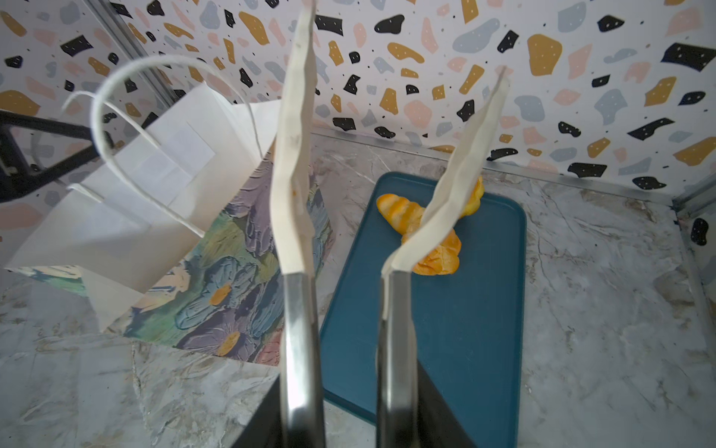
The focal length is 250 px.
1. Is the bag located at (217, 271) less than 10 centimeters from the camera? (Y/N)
N
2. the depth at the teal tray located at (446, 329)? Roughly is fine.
36 centimeters
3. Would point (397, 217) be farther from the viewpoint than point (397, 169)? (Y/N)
N
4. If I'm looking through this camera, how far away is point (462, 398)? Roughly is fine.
33 centimeters
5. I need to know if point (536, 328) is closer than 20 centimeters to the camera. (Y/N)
N
